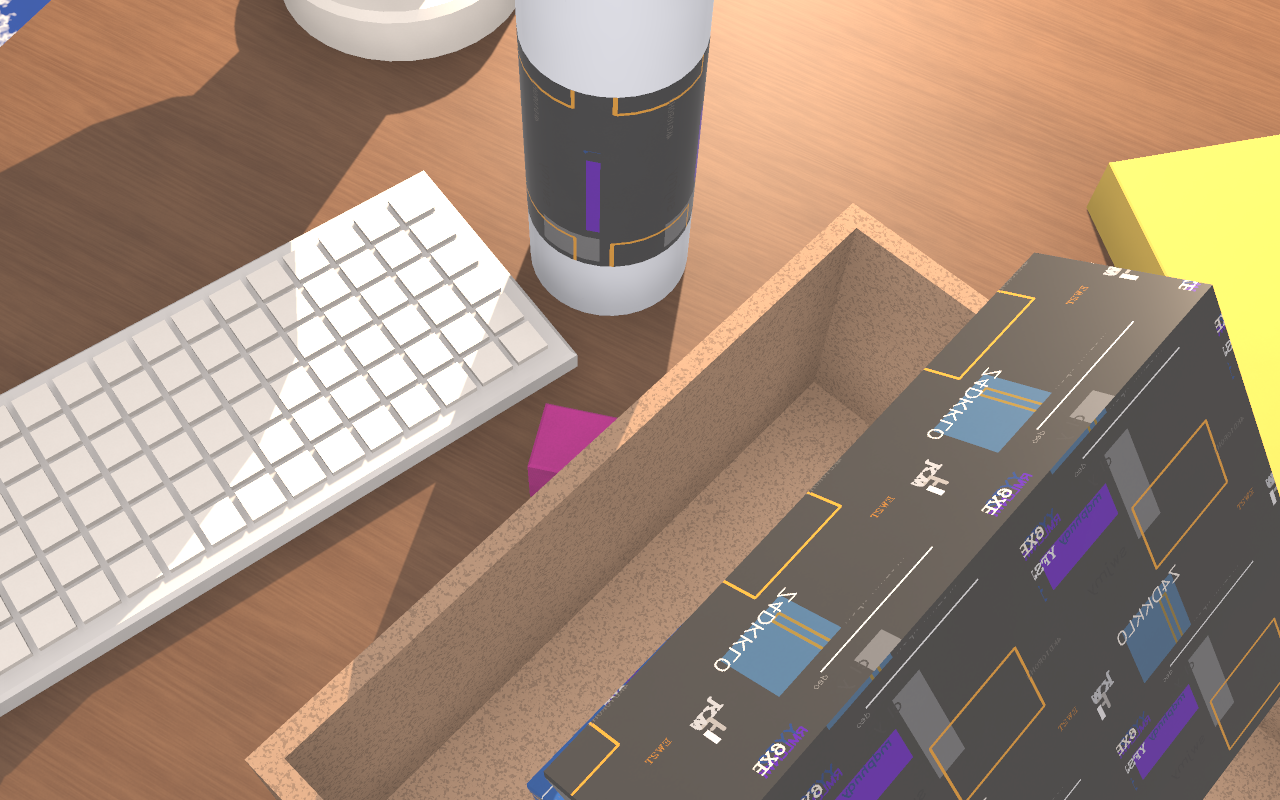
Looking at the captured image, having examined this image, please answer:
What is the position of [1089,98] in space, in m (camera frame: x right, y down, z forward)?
(0.237, -0.159, 0.731)

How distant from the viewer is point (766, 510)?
23.73 inches

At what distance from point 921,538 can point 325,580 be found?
0.309 meters

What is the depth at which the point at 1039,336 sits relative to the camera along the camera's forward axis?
1.286 ft

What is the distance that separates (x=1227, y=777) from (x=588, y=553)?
27.0cm

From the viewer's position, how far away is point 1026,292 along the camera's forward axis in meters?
0.409

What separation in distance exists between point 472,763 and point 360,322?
0.206m

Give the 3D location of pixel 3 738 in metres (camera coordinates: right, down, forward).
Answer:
(-0.251, 0.133, 0.546)

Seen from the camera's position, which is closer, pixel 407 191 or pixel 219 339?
pixel 219 339

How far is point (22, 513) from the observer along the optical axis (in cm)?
57.6

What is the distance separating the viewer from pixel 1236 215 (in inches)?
25.58

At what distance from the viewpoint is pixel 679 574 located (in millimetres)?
587

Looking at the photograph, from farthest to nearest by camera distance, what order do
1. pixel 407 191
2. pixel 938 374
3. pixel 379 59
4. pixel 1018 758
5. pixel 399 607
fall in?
pixel 379 59 > pixel 407 191 > pixel 399 607 > pixel 938 374 > pixel 1018 758

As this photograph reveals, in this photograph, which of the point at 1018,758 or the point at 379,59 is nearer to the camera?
the point at 1018,758

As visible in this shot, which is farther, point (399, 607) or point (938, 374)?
point (399, 607)

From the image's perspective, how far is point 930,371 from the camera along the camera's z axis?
403mm

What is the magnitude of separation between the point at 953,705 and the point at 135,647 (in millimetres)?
358

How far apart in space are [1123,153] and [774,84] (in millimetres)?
183

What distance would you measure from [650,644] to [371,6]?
0.355m

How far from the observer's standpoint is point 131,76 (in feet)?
2.355

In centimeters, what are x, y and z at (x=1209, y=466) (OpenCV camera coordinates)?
(16.1, 1.9, 39.3)

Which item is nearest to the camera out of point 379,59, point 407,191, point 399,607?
point 399,607

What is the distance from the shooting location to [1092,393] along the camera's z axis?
0.365 meters
